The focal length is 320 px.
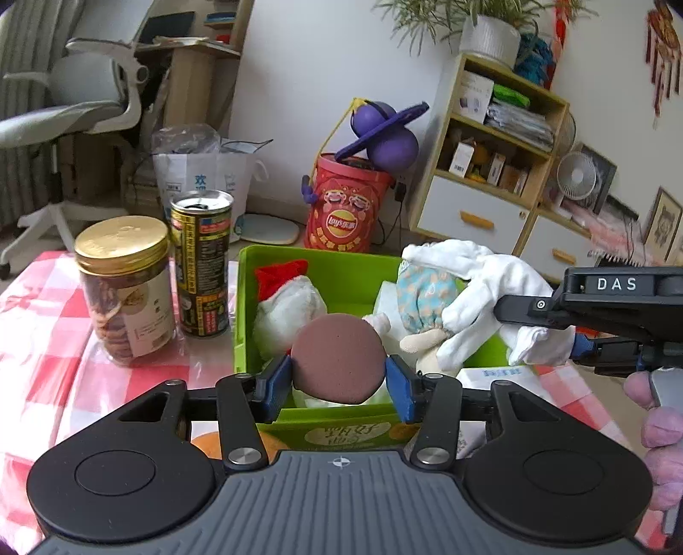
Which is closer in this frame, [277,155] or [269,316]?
[269,316]

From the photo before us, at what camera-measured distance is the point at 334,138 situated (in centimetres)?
108.3

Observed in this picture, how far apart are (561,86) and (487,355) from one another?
4.257ft

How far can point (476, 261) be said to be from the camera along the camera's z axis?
0.205 metres

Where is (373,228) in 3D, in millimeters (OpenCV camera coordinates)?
(120, -218, 1147)

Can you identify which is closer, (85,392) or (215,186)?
(85,392)

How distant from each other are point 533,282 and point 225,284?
0.250 meters

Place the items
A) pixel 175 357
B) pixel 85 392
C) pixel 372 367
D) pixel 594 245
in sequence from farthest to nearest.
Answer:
pixel 594 245
pixel 175 357
pixel 85 392
pixel 372 367

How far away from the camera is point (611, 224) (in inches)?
38.83

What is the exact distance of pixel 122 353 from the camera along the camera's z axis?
0.222 metres

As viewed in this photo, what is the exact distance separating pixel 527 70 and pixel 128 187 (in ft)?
5.203

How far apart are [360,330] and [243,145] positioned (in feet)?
3.702

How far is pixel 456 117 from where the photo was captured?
812mm

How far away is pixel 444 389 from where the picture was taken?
9.3 cm

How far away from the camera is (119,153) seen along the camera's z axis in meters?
1.250

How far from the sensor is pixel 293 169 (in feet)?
4.031

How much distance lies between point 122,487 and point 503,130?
3.465 feet

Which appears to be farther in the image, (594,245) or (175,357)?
(594,245)

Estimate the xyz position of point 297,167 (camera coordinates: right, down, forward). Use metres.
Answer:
(-0.174, -0.489, 1.222)

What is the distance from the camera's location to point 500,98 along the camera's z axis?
2.511 ft

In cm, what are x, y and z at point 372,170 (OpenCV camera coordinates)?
(10.3, -37.7, 97.6)

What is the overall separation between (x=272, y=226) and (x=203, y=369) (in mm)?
1041

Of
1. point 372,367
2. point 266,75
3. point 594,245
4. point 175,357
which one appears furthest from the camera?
point 266,75
